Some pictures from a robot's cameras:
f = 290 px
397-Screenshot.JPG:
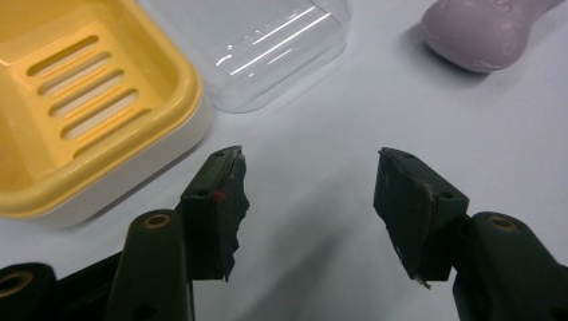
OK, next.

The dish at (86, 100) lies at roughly 0.152 meters from the camera.
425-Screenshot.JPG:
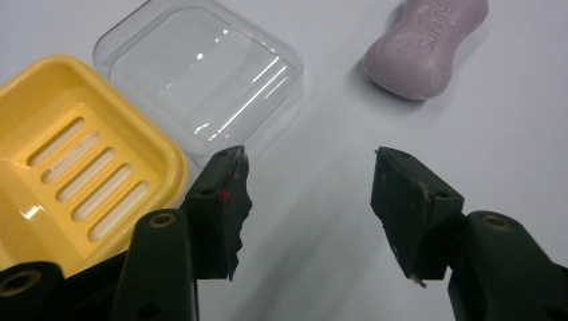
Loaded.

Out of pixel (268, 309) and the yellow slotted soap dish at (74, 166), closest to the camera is pixel (268, 309).
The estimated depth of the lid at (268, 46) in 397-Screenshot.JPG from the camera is 0.174 meters.
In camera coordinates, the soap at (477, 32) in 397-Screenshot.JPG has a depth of 0.137 meters.
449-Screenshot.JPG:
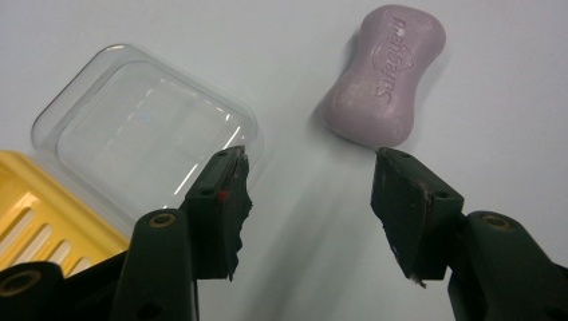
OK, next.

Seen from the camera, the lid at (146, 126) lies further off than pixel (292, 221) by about 0.029 meters.
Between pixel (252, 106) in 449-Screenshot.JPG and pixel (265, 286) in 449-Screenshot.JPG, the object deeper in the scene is pixel (252, 106) in 449-Screenshot.JPG.
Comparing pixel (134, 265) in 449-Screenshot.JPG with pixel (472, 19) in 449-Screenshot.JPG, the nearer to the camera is pixel (134, 265) in 449-Screenshot.JPG.
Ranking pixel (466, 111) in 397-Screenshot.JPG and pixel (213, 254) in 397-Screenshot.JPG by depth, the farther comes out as pixel (466, 111) in 397-Screenshot.JPG.
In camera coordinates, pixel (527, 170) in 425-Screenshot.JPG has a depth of 0.164 meters.
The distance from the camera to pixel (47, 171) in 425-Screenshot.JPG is 0.178 meters.
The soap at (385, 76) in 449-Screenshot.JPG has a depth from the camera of 0.156 meters.
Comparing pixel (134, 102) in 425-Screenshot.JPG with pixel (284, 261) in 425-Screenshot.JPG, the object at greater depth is pixel (134, 102) in 425-Screenshot.JPG.
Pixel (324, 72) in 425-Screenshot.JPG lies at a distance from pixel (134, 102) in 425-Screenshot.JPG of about 0.134 meters.
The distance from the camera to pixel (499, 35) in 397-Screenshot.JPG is 0.135 meters.
